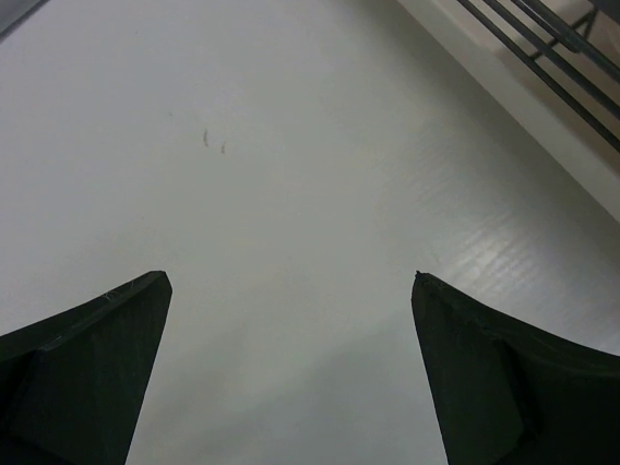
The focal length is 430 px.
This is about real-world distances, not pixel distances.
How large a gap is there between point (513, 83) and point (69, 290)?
317mm

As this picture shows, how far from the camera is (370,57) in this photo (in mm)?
286

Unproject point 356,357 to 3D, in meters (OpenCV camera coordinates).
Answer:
(0.027, 0.073, 0.251)

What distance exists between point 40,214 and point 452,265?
30.5cm

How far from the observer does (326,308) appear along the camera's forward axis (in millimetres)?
261

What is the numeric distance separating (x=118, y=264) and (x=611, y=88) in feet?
1.000

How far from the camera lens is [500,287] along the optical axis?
0.239m

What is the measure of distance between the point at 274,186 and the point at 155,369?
14.4cm

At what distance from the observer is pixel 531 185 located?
245 millimetres

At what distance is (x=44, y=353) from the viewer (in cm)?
8.0

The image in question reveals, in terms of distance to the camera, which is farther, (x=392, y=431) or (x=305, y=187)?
(x=305, y=187)

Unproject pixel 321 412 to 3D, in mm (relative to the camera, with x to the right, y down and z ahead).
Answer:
(7, 105, 250)

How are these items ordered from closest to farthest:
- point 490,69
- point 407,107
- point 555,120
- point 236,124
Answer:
point 555,120 → point 490,69 → point 407,107 → point 236,124

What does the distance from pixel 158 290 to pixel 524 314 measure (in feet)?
0.631

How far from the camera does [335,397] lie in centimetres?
24.9

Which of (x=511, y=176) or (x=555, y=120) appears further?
(x=511, y=176)

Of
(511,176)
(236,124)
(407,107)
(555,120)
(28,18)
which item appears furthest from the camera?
(28,18)

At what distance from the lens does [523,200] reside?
245mm

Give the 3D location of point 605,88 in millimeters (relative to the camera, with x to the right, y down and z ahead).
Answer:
(129, -63, 186)

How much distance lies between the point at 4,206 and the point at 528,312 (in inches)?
15.22

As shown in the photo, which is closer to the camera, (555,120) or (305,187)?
(555,120)

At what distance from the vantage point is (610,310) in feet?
0.734

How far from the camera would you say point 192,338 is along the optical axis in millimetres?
278
